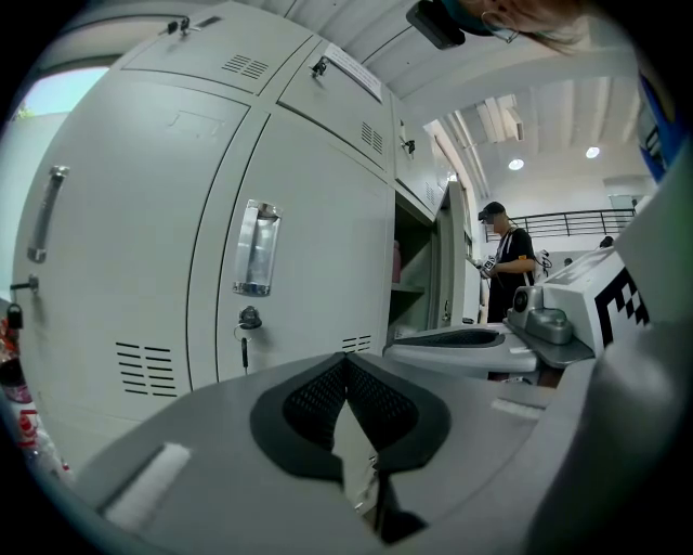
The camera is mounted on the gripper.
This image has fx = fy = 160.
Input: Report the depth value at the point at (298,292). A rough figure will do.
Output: 21 cm.
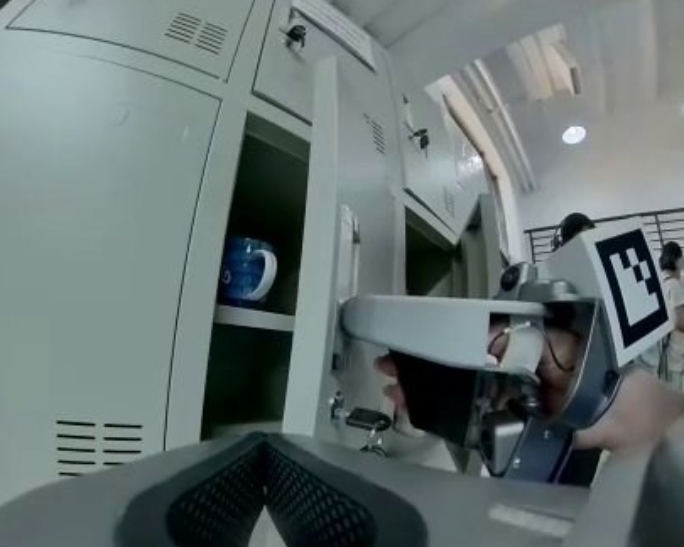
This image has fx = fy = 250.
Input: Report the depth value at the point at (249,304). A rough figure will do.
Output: 29 cm.
